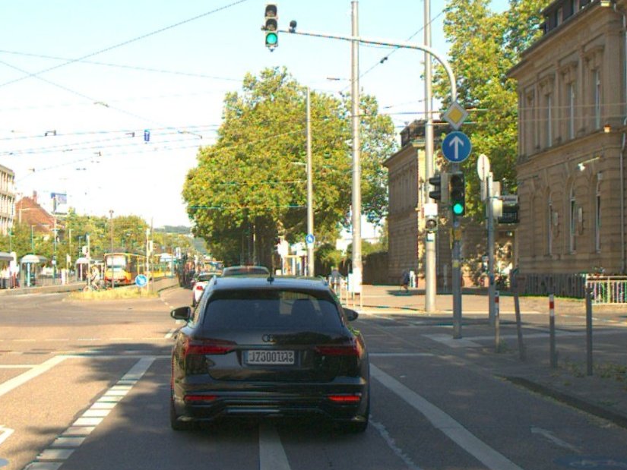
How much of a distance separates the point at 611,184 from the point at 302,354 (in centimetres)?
3563

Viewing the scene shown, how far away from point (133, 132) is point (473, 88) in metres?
47.1

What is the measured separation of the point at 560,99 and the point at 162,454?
4323 cm

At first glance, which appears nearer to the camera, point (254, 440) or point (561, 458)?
point (561, 458)

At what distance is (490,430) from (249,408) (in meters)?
2.57

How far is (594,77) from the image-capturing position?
47.0m

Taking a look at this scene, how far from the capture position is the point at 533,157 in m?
54.3

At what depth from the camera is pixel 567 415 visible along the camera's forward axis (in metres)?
12.7

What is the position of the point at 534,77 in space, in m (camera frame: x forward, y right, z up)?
(54.57, 9.73, 6.64)

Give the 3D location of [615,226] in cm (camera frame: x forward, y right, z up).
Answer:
(4435, 1079, 29)

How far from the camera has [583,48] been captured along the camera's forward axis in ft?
157

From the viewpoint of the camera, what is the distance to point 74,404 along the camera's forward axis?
13.6 metres

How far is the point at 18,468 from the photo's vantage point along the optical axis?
9.25 metres

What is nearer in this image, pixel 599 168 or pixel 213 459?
pixel 213 459

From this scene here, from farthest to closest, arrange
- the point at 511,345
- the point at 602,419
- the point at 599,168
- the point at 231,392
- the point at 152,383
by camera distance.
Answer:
the point at 599,168
the point at 511,345
the point at 152,383
the point at 602,419
the point at 231,392

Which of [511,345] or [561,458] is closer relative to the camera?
[561,458]

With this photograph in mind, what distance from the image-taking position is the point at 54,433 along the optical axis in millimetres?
11370

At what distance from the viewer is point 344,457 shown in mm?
10121

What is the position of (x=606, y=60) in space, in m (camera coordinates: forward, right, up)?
(44.61, 10.53, 5.99)

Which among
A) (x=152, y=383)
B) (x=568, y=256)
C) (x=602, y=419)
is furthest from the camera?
(x=568, y=256)

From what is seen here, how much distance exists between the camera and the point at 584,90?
4787 centimetres

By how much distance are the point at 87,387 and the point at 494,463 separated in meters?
7.24

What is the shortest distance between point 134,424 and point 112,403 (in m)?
1.86
